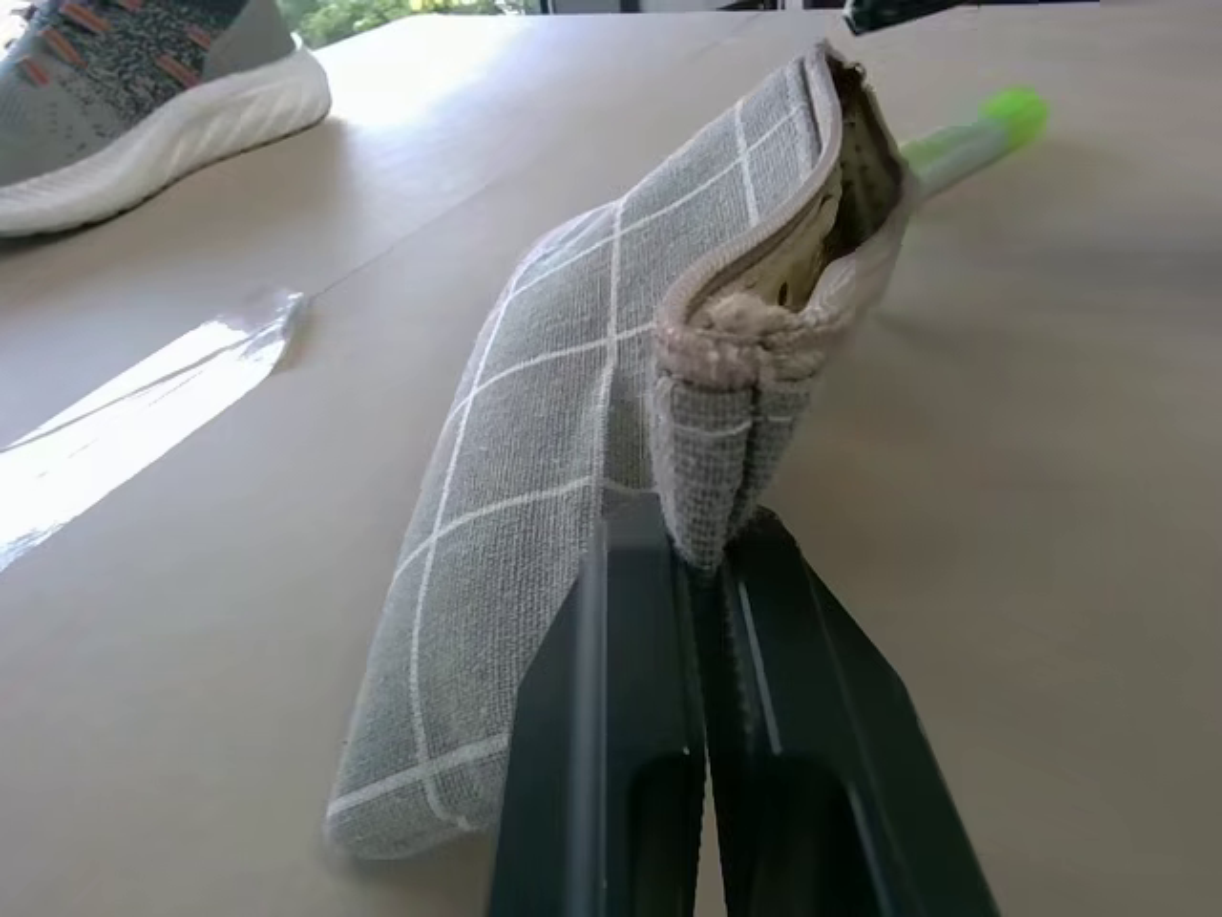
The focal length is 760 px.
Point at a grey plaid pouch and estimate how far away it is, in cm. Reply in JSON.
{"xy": [663, 377], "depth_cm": 6.8}
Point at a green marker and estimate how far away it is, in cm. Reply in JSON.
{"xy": [944, 157], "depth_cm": 26.9}
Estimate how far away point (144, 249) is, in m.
0.367
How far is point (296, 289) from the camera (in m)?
0.310
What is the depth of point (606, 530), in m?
0.078
